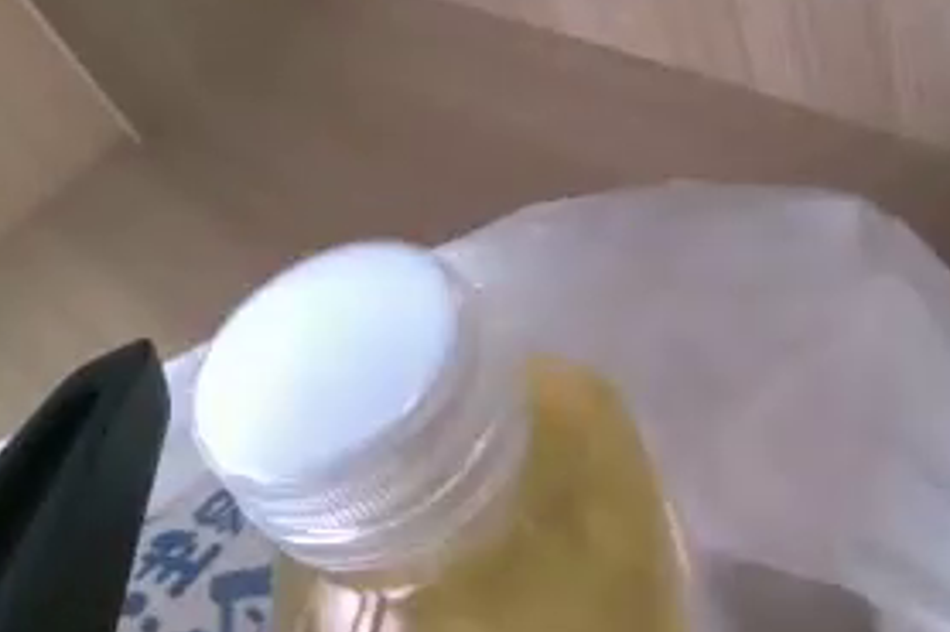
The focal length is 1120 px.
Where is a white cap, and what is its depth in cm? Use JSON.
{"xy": [357, 387], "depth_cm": 13.3}
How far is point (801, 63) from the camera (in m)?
0.390
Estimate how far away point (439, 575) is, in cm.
14.7
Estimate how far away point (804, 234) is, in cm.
19.3
